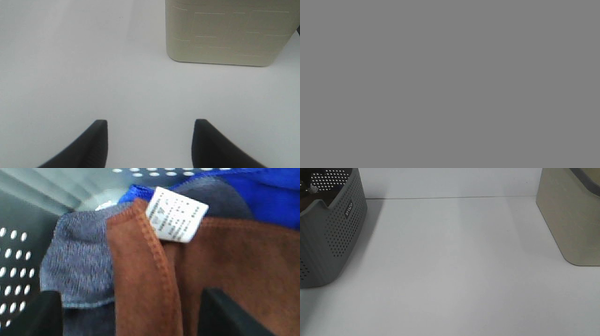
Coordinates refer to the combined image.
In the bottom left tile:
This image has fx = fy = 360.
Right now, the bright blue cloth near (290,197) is 4.6 inches from the gripper tips.
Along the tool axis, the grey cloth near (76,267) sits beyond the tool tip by 2.7 inches.
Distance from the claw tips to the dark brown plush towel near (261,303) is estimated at 2.5 inches.
